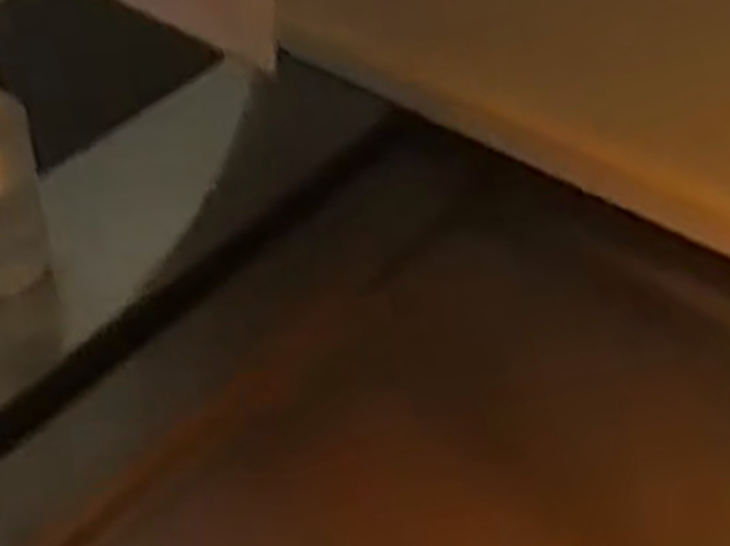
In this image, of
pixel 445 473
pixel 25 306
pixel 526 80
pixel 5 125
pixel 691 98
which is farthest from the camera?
pixel 445 473

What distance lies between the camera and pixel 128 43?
107.8 centimetres

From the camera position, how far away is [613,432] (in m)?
1.03

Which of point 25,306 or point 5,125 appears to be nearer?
point 5,125

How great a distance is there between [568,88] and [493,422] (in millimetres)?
404

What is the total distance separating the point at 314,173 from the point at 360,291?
0.10 meters

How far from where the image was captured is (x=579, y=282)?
102.9 cm

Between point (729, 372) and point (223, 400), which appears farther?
point (729, 372)

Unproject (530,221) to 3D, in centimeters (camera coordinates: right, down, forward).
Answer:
(13.3, -4.2, 103.5)

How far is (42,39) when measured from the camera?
107.2 centimetres

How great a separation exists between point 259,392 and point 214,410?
4.4 cm

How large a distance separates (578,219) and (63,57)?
458 millimetres

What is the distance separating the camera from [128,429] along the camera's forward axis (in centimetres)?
85.6

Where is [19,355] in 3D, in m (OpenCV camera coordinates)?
(-0.253, 0.061, 0.928)

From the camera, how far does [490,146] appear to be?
103.4 cm

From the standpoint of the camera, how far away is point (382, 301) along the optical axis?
101.8cm

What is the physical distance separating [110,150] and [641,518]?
513 millimetres

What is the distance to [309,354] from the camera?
0.98 metres

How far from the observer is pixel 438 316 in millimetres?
1027

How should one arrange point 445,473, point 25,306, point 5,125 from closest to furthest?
point 5,125 < point 25,306 < point 445,473

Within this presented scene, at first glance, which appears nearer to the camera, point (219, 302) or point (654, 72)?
point (654, 72)

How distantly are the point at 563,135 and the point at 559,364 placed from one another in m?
0.37

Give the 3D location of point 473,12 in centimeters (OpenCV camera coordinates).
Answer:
(6.3, -14.9, 72.7)
